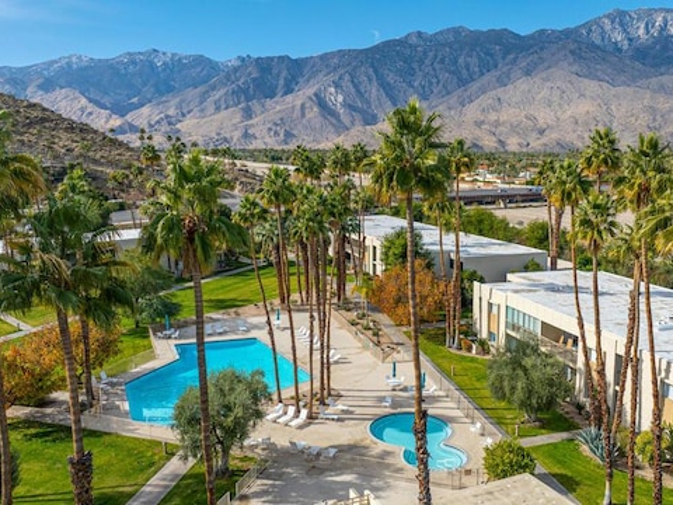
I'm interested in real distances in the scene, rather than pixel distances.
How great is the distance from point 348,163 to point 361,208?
176 inches

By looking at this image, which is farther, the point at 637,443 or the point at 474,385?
the point at 474,385

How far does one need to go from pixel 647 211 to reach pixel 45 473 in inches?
1142

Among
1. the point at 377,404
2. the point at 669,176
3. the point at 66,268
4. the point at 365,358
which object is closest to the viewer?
the point at 66,268

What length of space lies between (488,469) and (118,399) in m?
24.4

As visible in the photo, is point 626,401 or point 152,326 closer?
point 626,401

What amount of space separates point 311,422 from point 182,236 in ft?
63.0

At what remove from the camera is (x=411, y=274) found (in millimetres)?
21622

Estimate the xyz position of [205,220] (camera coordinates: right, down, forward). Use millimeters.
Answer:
(-4252, -1029, 20256)

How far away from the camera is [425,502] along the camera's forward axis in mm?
22241

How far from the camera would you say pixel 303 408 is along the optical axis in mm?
37425

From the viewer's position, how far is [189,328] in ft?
185

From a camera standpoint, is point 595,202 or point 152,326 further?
point 152,326

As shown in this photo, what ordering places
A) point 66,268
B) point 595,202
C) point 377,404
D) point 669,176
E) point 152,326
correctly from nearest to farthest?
point 66,268 < point 669,176 < point 595,202 < point 377,404 < point 152,326

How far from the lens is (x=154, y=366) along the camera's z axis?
46374 millimetres

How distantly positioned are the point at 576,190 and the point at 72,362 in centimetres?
2688

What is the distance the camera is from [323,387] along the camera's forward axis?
3779 cm

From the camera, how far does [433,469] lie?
98.9 feet

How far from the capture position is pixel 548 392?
107 ft

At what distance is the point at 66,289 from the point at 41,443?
1907 centimetres

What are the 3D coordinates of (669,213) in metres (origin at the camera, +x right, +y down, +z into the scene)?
(10.69, -1.24, 18.99)

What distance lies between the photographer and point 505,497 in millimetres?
23096

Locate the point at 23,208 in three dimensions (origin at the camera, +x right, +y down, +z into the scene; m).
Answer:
(-9.96, -1.41, 20.19)
